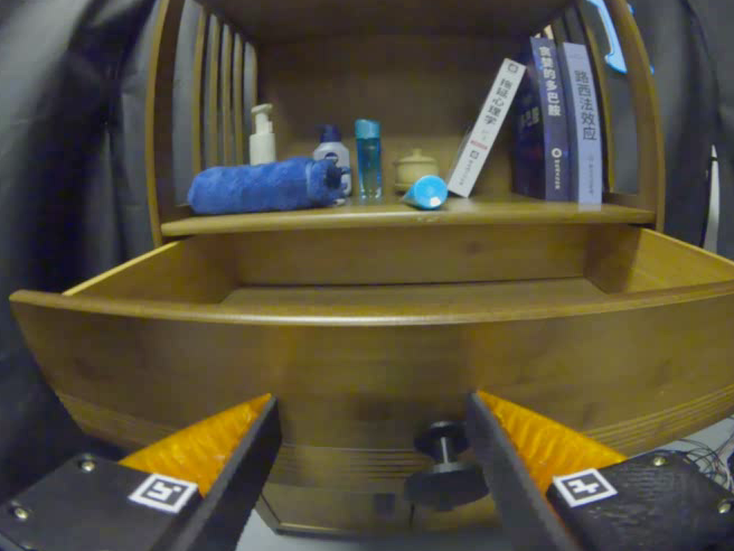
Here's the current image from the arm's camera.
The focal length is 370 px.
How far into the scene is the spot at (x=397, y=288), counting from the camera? 0.462 metres
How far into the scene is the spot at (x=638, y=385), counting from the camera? 0.144 metres
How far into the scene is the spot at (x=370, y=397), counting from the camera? 0.150 metres
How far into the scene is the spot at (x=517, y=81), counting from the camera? 0.417 metres
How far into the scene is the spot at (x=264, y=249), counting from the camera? 0.456 metres
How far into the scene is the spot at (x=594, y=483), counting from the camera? 0.063 metres
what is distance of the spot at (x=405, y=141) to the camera 0.614 metres
